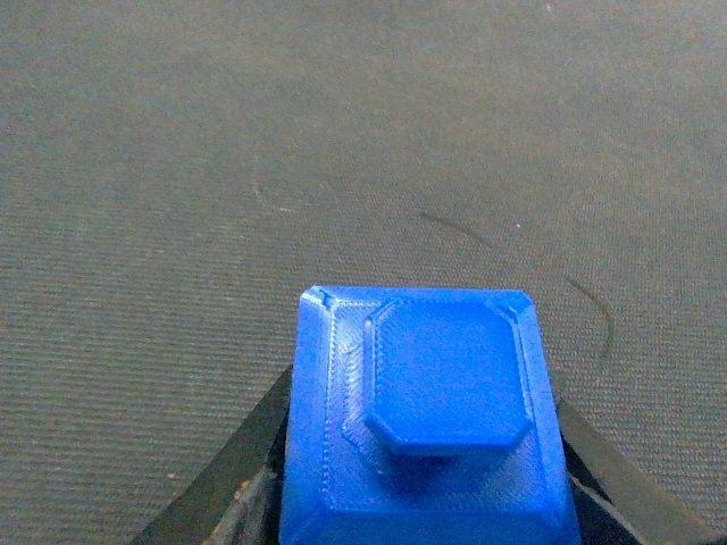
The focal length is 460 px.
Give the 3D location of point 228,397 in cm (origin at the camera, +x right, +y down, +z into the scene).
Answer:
(-4.9, 3.8, 15.4)

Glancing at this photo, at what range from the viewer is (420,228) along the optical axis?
20.7 centimetres

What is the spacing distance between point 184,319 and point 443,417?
134 mm

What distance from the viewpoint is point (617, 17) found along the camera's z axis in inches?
14.89

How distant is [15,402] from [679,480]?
21.9cm

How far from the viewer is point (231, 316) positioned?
0.172 metres

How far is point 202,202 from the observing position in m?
0.204

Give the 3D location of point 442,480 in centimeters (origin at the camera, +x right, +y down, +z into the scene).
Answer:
(1.0, 2.8, 6.5)

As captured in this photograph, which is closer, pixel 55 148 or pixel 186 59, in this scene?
pixel 55 148

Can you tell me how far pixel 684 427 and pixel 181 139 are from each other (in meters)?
0.249

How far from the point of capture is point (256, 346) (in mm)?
166

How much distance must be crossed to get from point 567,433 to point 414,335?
3.3cm

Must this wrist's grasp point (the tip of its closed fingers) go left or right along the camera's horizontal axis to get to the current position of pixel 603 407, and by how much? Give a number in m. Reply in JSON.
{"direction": "right", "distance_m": 0.074}

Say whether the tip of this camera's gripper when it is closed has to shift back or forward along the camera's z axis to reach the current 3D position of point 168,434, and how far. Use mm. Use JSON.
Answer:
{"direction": "forward", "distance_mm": 46}

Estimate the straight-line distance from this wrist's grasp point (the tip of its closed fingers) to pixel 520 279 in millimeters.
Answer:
112

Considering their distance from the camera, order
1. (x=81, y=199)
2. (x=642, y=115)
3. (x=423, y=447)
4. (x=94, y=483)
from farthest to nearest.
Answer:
1. (x=642, y=115)
2. (x=81, y=199)
3. (x=94, y=483)
4. (x=423, y=447)

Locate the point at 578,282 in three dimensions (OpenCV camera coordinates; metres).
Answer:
(0.088, -0.001, 0.199)

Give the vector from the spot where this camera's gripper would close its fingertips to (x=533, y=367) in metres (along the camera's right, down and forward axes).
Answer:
(0.016, -0.010, -0.030)

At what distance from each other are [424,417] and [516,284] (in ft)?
0.474

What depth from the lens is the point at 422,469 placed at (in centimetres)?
6.5

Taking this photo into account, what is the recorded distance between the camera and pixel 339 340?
0.074 metres

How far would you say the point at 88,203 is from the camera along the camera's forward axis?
0.197m

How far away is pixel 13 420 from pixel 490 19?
37.6 centimetres

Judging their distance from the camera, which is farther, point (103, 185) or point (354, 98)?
point (354, 98)

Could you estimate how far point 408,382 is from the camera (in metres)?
0.064

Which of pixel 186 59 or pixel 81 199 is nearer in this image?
pixel 81 199

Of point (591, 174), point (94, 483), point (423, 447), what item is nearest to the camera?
point (423, 447)
